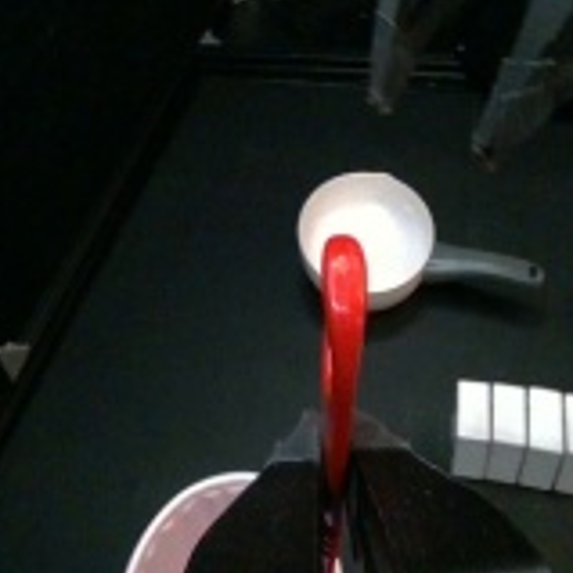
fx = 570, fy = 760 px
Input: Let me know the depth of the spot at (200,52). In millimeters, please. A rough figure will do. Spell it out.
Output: Six hundred ninety-eight millimetres.
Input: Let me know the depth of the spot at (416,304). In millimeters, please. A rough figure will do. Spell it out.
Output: Four hundred forty-two millimetres.
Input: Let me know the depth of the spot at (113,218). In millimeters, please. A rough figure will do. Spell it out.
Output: Five hundred forty-one millimetres.
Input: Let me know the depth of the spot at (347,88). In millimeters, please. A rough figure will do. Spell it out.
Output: Six hundred twenty-one millimetres.
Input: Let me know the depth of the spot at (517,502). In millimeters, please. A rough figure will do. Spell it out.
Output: Three hundred forty-three millimetres.
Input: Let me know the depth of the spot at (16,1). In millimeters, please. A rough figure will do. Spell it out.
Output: Four hundred sixty-eight millimetres.
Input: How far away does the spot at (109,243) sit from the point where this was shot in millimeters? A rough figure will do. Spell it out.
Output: Five hundred thirty millimetres.
